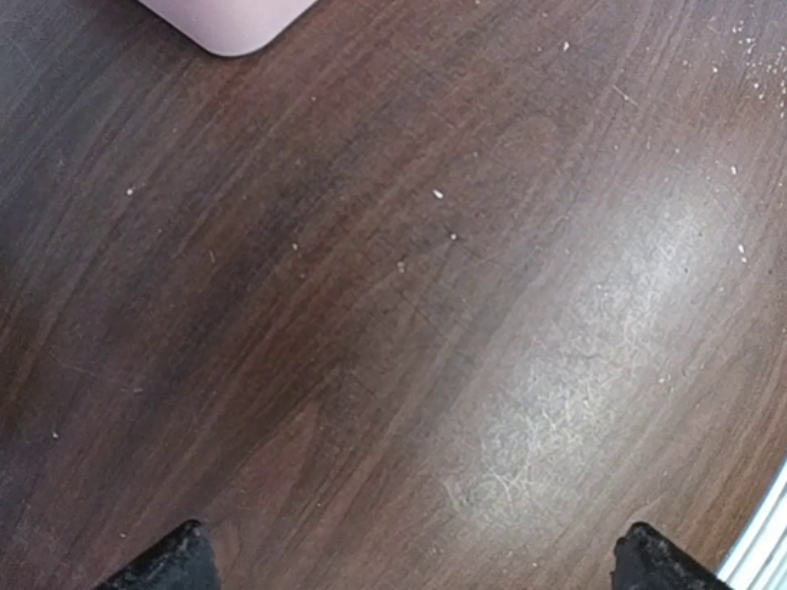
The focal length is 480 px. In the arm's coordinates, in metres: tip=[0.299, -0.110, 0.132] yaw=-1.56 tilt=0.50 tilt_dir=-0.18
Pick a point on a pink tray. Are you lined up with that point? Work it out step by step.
Pink tray: at (233, 2)
Where the gripper would land: (387, 438)
Error right in the picture: about -0.069 m
Error up in the picture: about 0.182 m
Picture right, in the arm's axes = (cos(yaw), sin(yaw)) = (cos(-1.56), sin(-1.56)) = (0.011, -1.000)
Picture up, in the arm's axes = (-sin(yaw), cos(yaw)) = (1.000, 0.011)
Move = error right * picture right + error up * picture up = -0.069 * (0.011, -1.000) + 0.182 * (1.000, 0.011) = (0.181, 0.071) m
New position = tip + move = (0.299, -0.110) + (0.181, 0.071) = (0.480, -0.039) m
Length of the move = sqrt(0.181^2 + 0.071^2) = 0.194 m
Lined up (within 0.02 m)? 0.194 >= 0.02, so no
